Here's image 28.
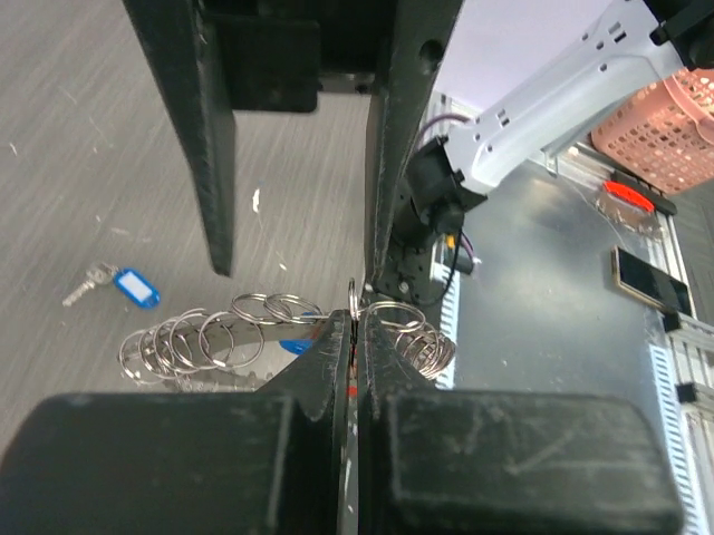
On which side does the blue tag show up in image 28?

left

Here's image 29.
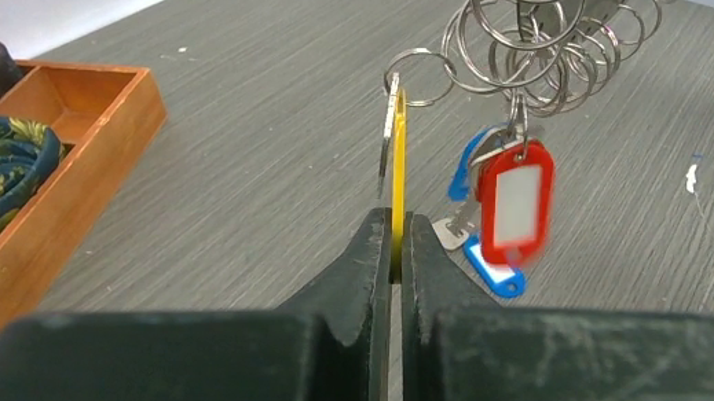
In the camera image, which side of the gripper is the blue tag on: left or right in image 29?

right

